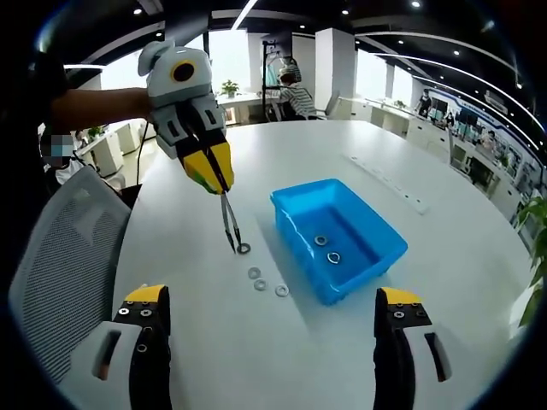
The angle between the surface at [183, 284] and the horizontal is 0 deg.
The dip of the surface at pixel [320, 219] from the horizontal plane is 2 deg.
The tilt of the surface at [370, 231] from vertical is 8 deg.
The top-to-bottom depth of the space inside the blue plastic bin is 0.050m.
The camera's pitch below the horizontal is 39 deg.
